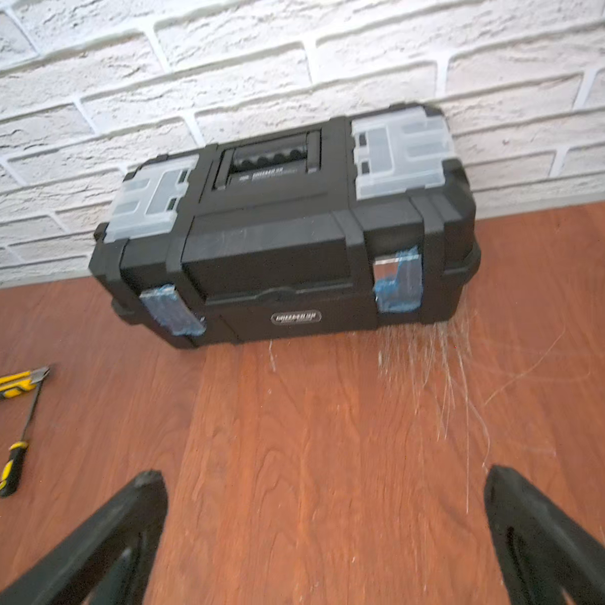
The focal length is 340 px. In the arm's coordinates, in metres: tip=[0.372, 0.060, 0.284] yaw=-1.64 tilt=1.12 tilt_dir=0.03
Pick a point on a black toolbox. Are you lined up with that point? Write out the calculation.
Black toolbox: at (308, 230)
Spot straight below the gripper: (390, 551)
Error right in the picture ≈ -0.043 m
Error up in the picture ≈ 0.219 m
Picture right, in the arm's axes = (cos(yaw), sin(yaw)) = (cos(-1.64), sin(-1.64)) = (-0.069, -0.998)
Picture up, in the arm's axes = (-sin(yaw), cos(yaw)) = (0.998, -0.069)
Move = error right * picture right + error up * picture up = -0.043 * (-0.069, -0.998) + 0.219 * (0.998, -0.069) = (0.222, 0.028) m
Target = tip + move = (0.372, 0.060) + (0.222, 0.028) = (0.594, 0.088) m
Distance to move = sqrt(0.222^2 + 0.028^2) = 0.224 m
Lined up (within 0.02 m)? 0.224 >= 0.02, so no
